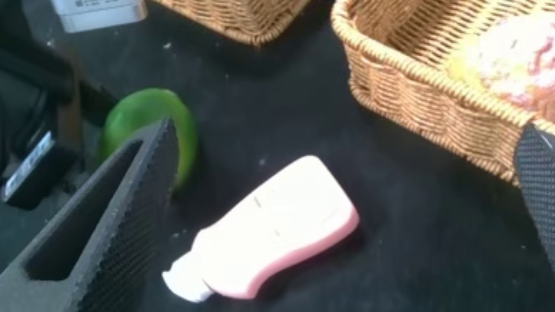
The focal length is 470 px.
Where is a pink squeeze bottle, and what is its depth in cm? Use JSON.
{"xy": [272, 229], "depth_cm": 26.3}
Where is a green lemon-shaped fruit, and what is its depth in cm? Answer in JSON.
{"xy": [149, 106], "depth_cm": 29.6}
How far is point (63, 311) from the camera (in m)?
0.072
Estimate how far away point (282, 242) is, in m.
0.260
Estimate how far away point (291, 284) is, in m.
0.272
